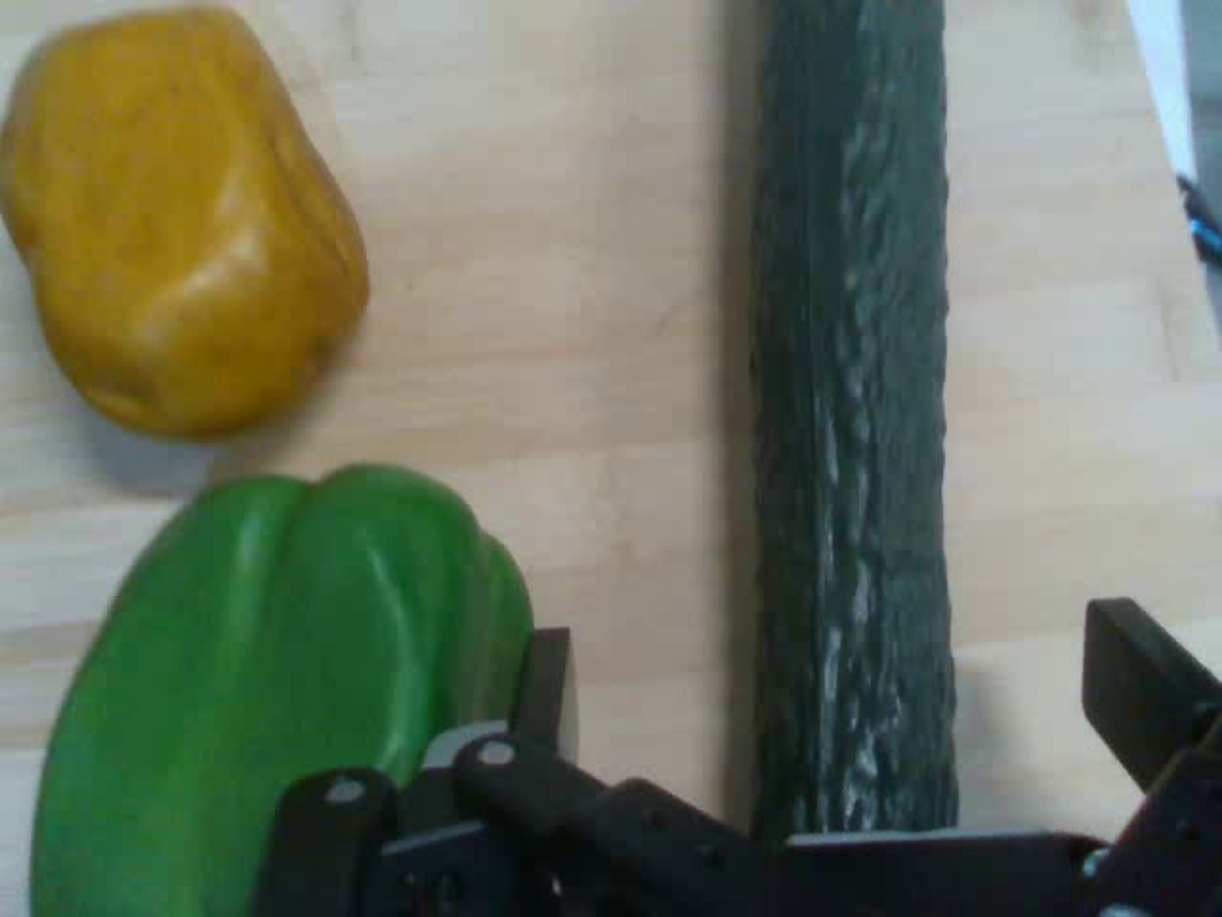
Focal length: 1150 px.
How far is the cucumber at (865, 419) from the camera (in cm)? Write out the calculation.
True size: about 3.5 cm
Opposite edges: (753, 421), (944, 419)
Size in pixels = sqrt((944 - 753)^2 + (421 - 419)^2) = 191 px
Depth = focal length * true size / size in pixels = 1150 * 3.5 / 191 = 21.1 cm
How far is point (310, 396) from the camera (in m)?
0.262
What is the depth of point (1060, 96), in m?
0.280
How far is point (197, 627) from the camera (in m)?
0.184
